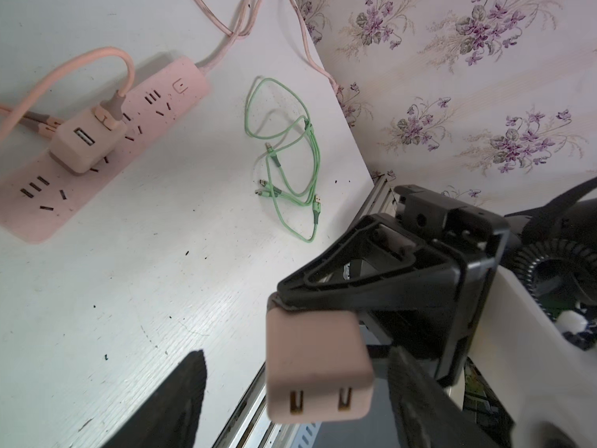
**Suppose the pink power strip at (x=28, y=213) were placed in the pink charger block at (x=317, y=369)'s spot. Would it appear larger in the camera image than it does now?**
yes

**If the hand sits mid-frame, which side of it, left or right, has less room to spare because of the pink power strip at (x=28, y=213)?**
left

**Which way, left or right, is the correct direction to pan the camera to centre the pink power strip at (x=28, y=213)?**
left

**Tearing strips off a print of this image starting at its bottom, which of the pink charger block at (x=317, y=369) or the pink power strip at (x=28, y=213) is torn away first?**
the pink charger block

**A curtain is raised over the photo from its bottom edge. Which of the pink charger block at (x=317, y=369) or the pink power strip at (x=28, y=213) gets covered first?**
the pink charger block

